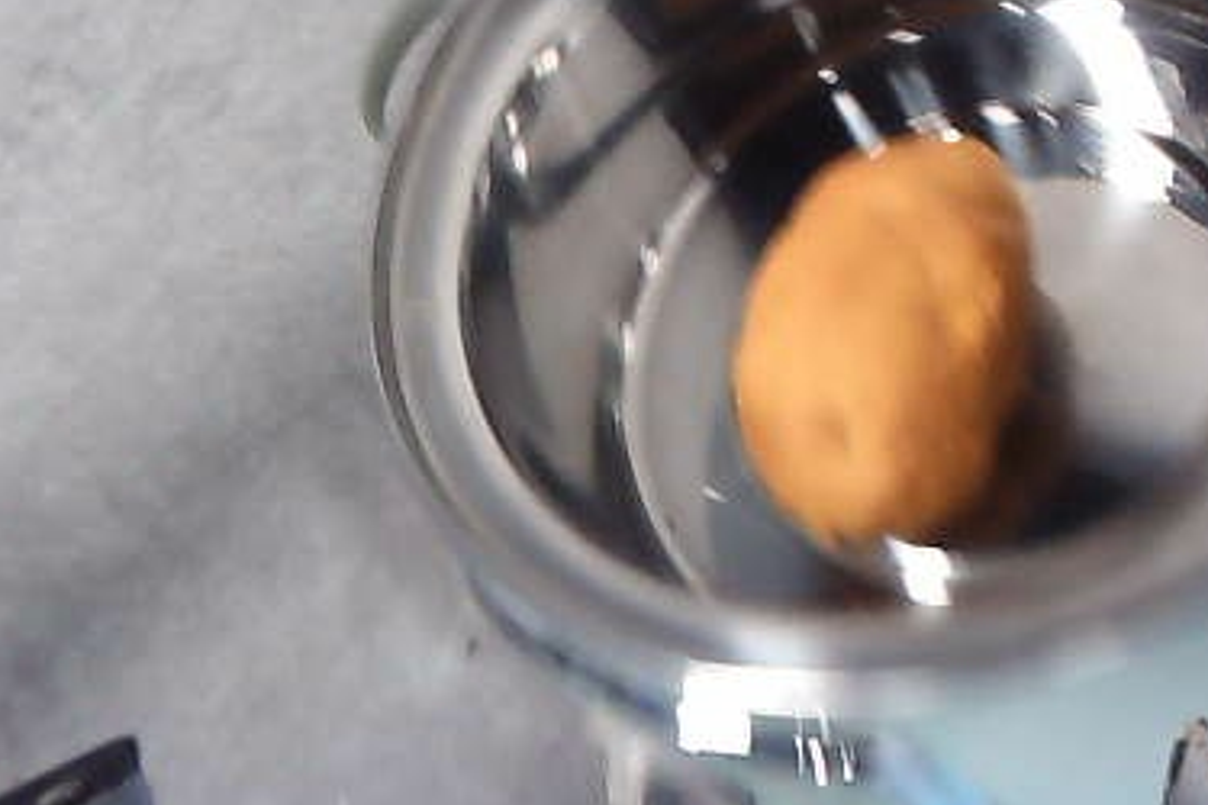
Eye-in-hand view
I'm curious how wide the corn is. No corn in view, so I can't say.
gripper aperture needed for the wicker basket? I can't see the wicker basket here.
